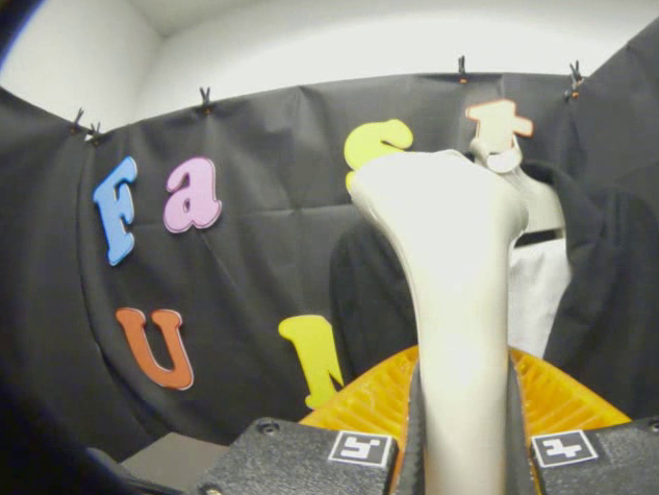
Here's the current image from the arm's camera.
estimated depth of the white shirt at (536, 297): 11 inches
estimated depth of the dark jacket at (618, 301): 9 inches
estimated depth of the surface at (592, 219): 10 inches
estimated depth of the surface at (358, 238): 14 inches
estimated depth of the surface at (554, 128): 32 inches
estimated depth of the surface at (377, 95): 34 inches
